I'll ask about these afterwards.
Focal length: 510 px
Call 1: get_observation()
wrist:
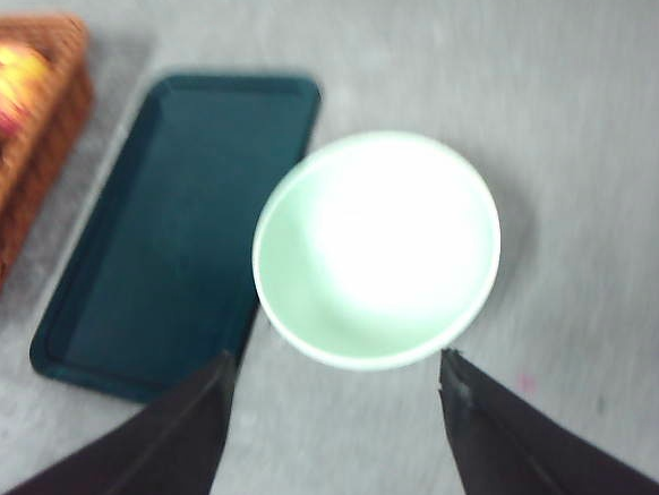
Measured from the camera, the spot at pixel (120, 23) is 499 mm away.
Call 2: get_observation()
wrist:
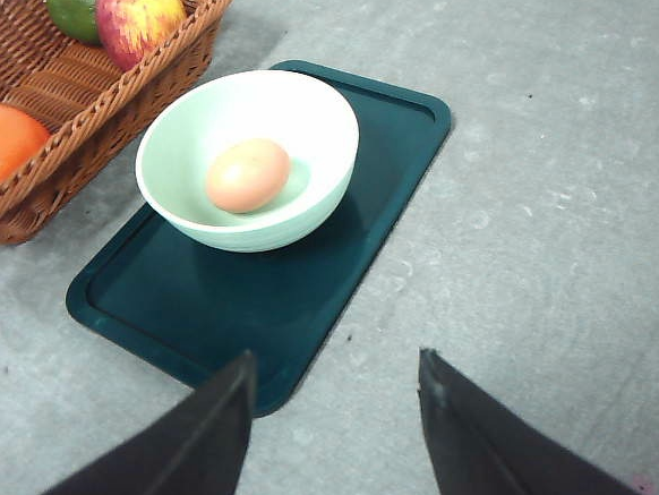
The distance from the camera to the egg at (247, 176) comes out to 327 mm.
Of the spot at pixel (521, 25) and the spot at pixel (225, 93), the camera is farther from the spot at pixel (521, 25).
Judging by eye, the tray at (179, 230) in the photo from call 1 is 378 mm from the camera.
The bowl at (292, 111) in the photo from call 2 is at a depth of 345 mm.
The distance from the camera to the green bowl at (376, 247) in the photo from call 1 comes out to 336 mm.
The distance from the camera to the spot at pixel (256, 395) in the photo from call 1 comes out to 321 mm.
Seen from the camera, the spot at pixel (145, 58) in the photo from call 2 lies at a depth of 361 mm.
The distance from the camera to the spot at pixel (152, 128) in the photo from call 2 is 320 mm.
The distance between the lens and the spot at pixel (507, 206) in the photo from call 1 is 319 mm.
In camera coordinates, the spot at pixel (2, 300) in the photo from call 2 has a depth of 336 mm.
